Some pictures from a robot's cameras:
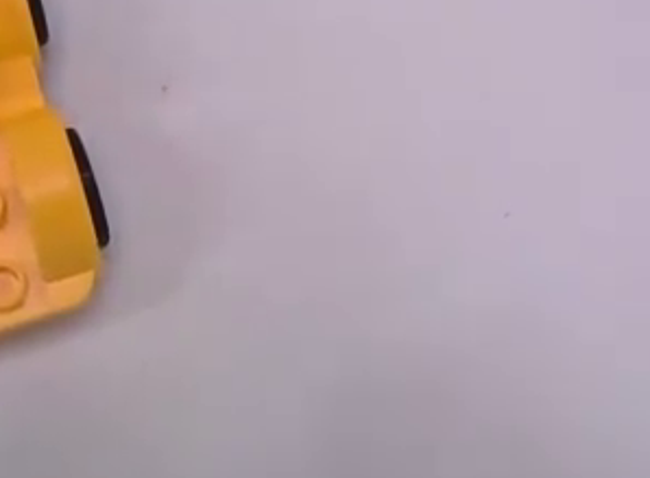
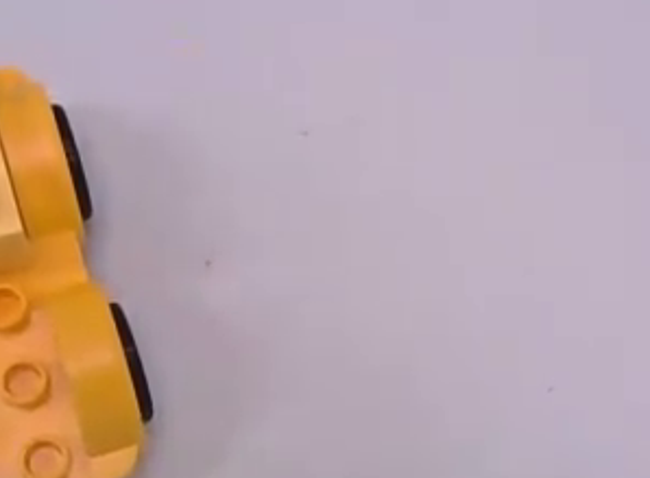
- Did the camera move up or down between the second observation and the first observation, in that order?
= down
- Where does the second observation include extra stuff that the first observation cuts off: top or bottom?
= top
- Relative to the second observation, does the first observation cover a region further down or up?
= down
